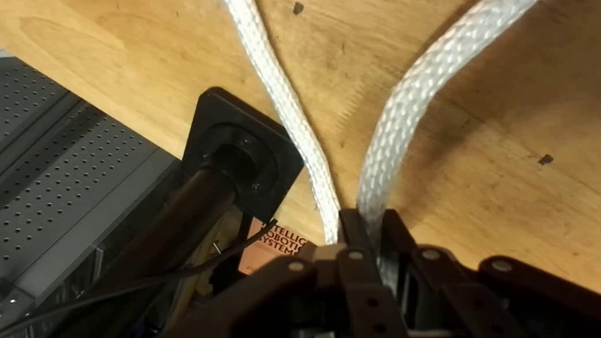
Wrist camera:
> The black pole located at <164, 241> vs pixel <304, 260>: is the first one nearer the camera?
no
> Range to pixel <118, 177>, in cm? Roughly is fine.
95 centimetres
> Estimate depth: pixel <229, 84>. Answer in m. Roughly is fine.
0.25 metres
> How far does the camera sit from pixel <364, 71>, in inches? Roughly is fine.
8 inches
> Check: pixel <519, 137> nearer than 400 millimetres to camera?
yes
